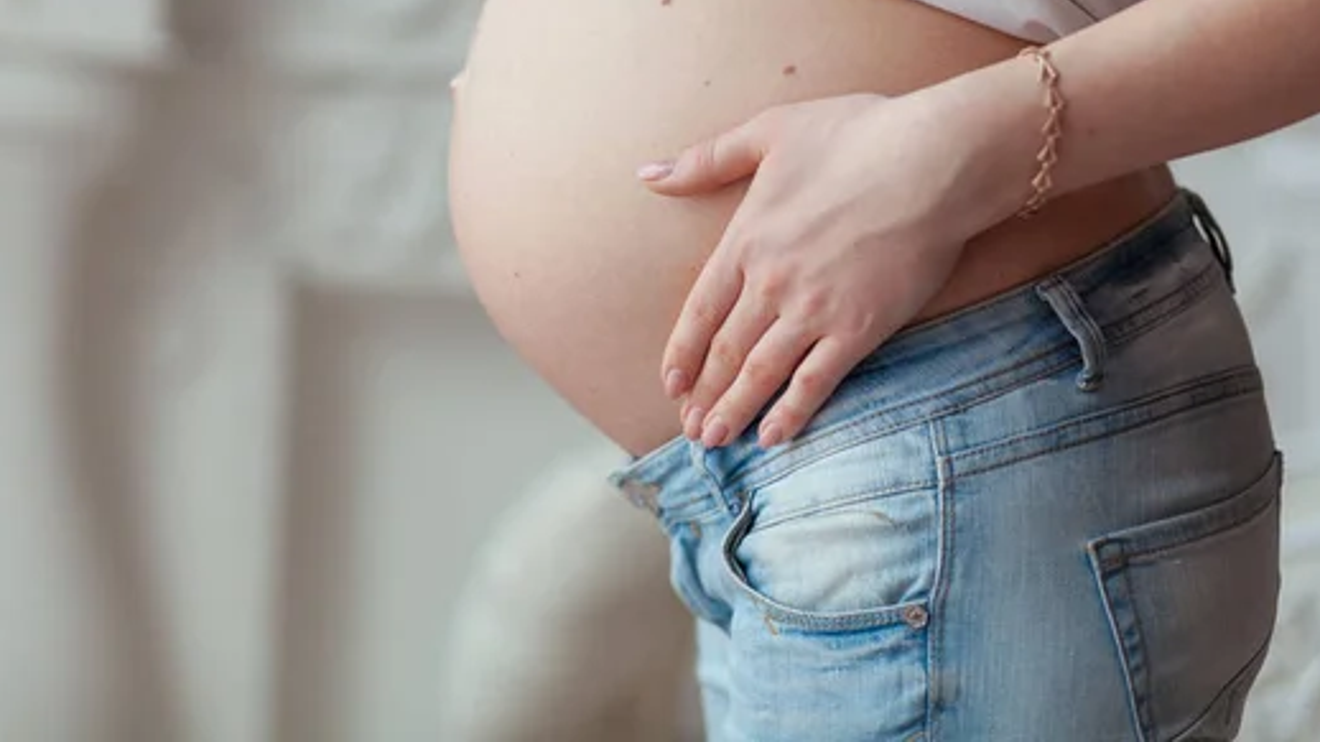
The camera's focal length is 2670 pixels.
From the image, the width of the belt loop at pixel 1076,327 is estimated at 0.011 m.
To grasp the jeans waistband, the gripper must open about 0.035 m.
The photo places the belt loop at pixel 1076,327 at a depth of 1.041 m.
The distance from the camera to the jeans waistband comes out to 1.041 m.
